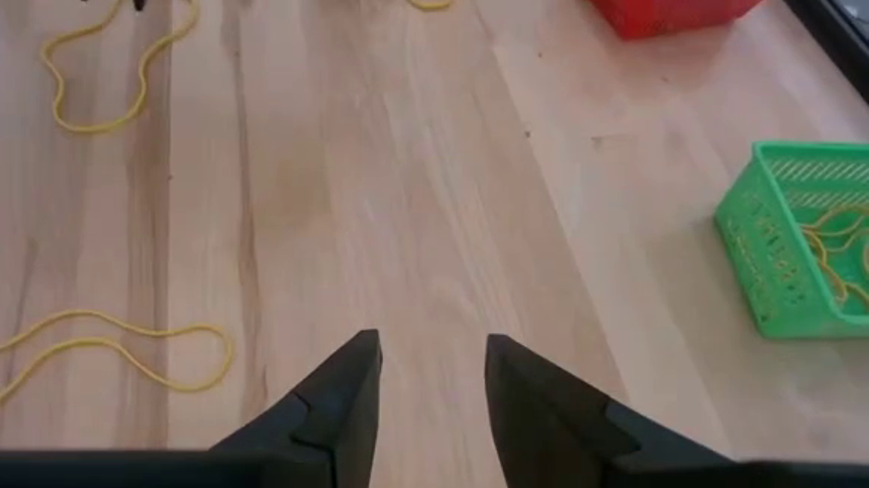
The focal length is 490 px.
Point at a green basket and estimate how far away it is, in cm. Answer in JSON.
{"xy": [803, 179], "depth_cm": 30.0}
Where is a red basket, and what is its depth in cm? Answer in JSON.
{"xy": [644, 15], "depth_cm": 37.5}
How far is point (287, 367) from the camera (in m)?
0.248
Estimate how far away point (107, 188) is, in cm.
28.4
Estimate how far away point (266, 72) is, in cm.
33.9
